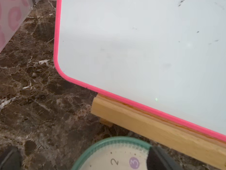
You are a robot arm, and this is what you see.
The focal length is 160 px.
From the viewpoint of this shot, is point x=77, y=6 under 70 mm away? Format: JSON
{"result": false}
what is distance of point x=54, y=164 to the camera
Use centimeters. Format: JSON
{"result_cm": 19.9}
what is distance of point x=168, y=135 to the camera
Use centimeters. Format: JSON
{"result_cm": 17.5}
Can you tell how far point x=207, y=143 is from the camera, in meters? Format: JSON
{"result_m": 0.172}
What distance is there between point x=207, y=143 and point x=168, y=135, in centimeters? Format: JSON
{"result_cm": 3.2}
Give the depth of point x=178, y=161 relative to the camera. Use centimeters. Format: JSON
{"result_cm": 22.2}
